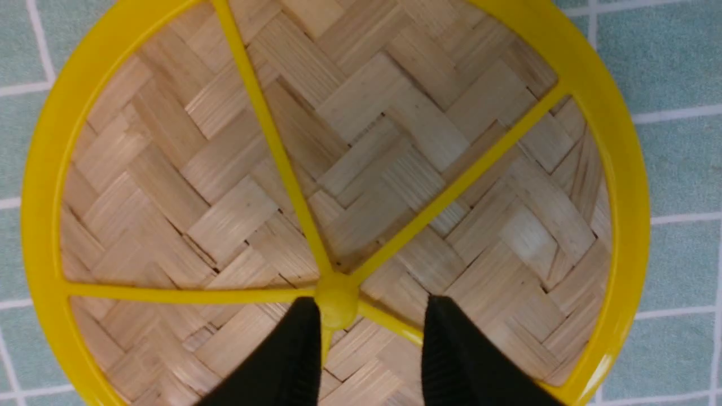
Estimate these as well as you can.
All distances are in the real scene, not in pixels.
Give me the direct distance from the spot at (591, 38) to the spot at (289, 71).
~0.106 m

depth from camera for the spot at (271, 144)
I'd say 0.166 m.

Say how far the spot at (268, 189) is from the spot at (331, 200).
Just about 0.022 m.

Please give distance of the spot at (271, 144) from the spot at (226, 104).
Just about 0.021 m.

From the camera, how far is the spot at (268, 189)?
0.168 m, roughly.

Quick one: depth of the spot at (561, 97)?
Looks like 0.169 m.

